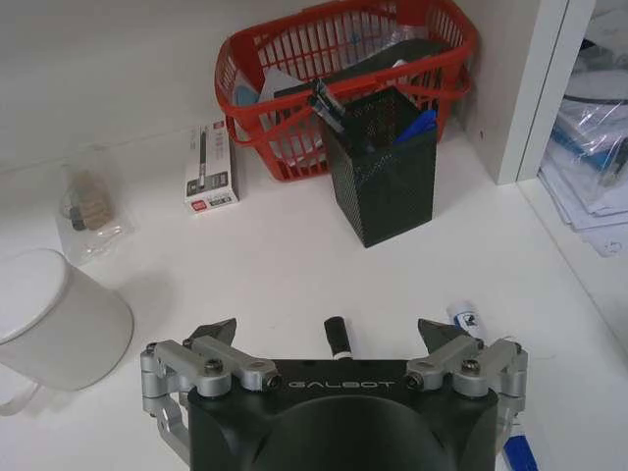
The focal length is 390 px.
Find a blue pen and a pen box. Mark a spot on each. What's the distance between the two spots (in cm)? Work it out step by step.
Blue pen: pixel (517, 454), depth: about 23.2 cm
Pen box: pixel (208, 167), depth: about 45.7 cm
Difference across the image: about 32.8 cm
Depth difference = 45.7 - 23.2 = 22.5 cm
Distance = sqrt(difference across the image^2 + depth difference^2) = sqrt(32.8^2 + 22.5^2) = 39.8 cm
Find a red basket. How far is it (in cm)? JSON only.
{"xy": [343, 69], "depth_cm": 47.7}
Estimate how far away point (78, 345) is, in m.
0.306
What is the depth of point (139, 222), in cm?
45.7
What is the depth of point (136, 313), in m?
0.374
